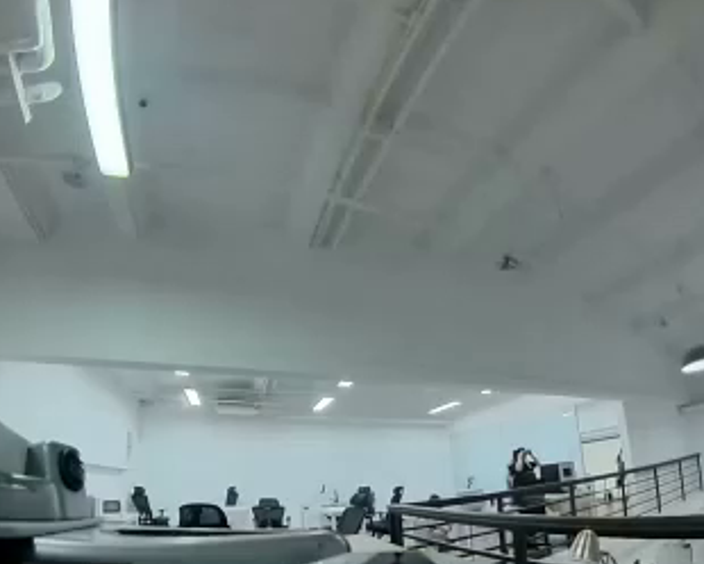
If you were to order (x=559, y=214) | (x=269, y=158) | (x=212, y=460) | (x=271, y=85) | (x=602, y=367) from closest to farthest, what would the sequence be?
(x=271, y=85) → (x=269, y=158) → (x=559, y=214) → (x=602, y=367) → (x=212, y=460)

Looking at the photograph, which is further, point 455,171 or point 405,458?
point 405,458

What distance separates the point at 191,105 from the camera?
7.564 ft

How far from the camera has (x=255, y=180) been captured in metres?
2.866

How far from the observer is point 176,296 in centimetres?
293.8

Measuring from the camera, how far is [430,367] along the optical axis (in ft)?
10.824

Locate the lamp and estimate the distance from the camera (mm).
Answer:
(587, 553), 375 mm

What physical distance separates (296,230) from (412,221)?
3.674 feet

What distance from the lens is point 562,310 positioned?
4.196m

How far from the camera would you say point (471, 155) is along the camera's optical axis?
9.213 feet

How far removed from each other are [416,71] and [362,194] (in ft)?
3.342

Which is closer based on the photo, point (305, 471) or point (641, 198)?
point (641, 198)

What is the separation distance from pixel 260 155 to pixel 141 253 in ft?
4.629

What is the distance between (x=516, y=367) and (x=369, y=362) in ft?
6.030

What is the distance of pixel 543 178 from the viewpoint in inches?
114.95

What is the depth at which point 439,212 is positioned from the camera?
11.002 feet

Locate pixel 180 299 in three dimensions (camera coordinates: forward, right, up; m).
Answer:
(2.937, -1.490, -0.096)

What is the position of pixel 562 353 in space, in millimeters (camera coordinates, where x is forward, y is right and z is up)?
(3918, 2742, -824)
